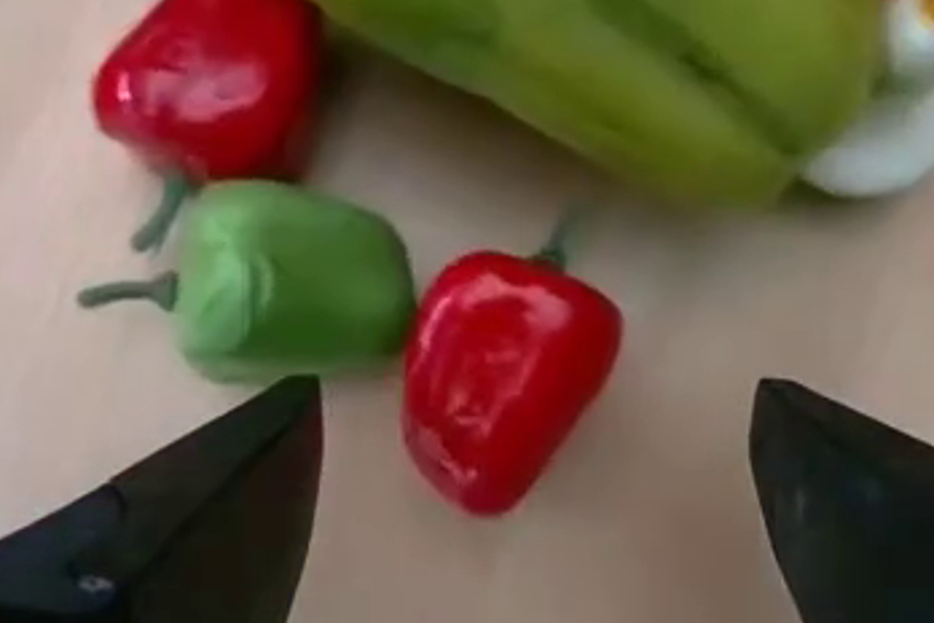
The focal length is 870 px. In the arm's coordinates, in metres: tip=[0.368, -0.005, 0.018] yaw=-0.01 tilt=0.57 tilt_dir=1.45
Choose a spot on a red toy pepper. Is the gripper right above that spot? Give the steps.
Red toy pepper: at (205, 79)
Where the gripper would land: (539, 417)
Offset right in the picture ≈ -0.046 m
Offset up in the picture ≈ 0.046 m
Picture right, in the arm's axes = (cos(yaw), sin(yaw)) = (cos(-0.01), sin(-0.01)) = (1.000, -0.010)
Picture up, in the arm's axes = (-sin(yaw), cos(yaw)) = (0.010, 1.000)
Move = offset right × picture right + offset up × picture up = -0.046 × (1.000, -0.010) + 0.046 × (0.010, 1.000) = (-0.046, 0.046) m
Goal = tip + move = (0.368, -0.005) + (-0.046, 0.046) = (0.322, 0.041) m
Length of the move = √((-0.046)² + 0.046²) = 0.065 m
Lined up (within 0.02 m)? 0.065 ≥ 0.02, so no
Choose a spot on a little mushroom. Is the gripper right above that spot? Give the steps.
Little mushroom: at (892, 149)
Where the gripper would land: (539, 417)
Offset right in the picture ≈ 0.054 m
Offset up in the picture ≈ 0.040 m
Picture right, in the arm's axes = (cos(yaw), sin(yaw)) = (cos(-0.01), sin(-0.01)) = (1.000, -0.010)
Picture up, in the arm's axes = (-sin(yaw), cos(yaw)) = (0.010, 1.000)
Move = offset right × picture right + offset up × picture up = 0.054 × (1.000, -0.010) + 0.040 × (0.010, 1.000) = (0.054, 0.039) m
Goal = tip + move = (0.368, -0.005) + (0.054, 0.039) = (0.422, 0.034) m
Length of the move = √(0.054² + 0.039²) = 0.067 m
Lined up (within 0.02 m)? 0.067 ≥ 0.02, so no
